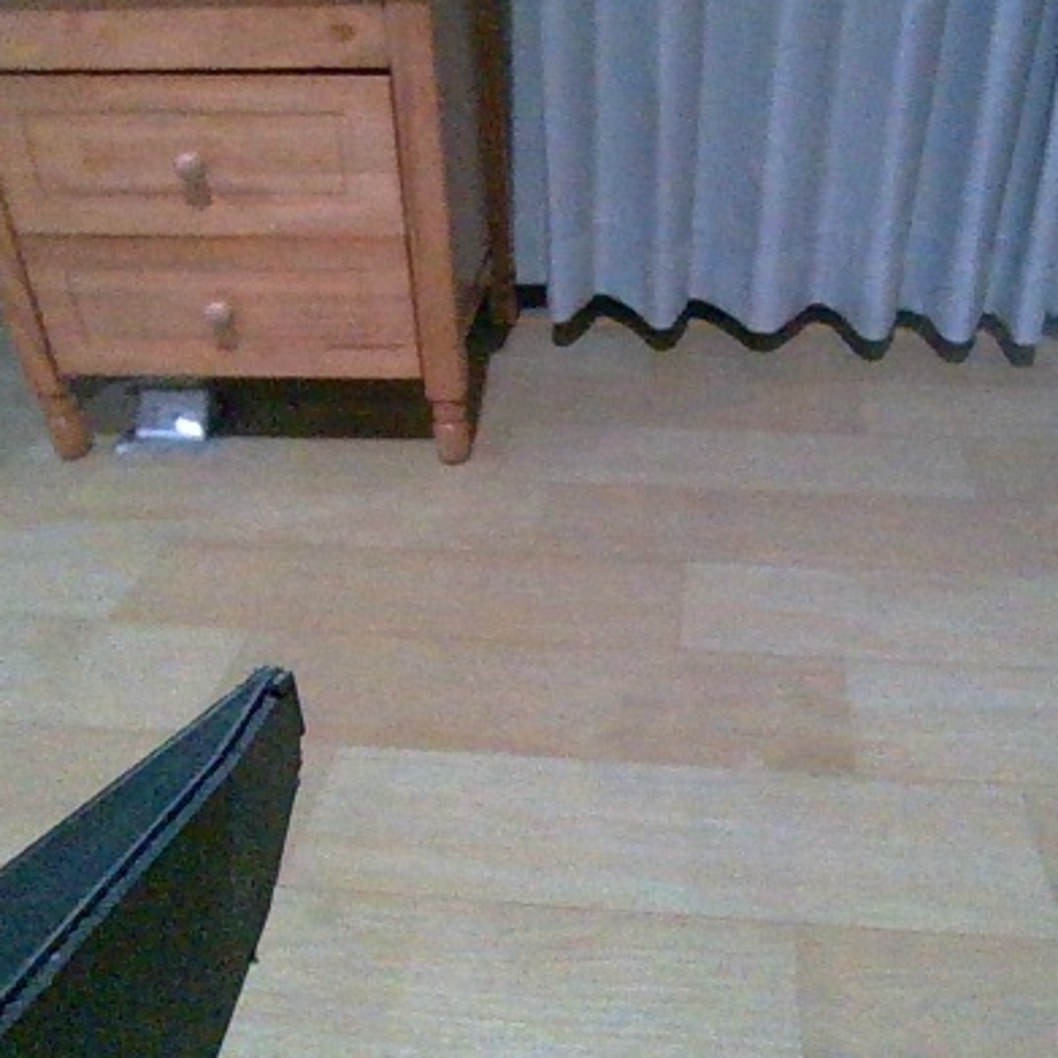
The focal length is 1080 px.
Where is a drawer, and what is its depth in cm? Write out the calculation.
Location: (98, 155)
Endpoints: (186, 77), (186, 234)
Apparent size = 234 - 77 = 157 px
True size ≈ 13.7 cm
Depth = focal length × true size / apparent size = 1080 × 13.7 / 157 = 94.2 cm
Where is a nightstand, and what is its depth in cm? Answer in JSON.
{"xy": [231, 142], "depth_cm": 93.5}
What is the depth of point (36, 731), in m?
0.820
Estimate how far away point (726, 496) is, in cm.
110.8
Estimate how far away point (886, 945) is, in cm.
67.6
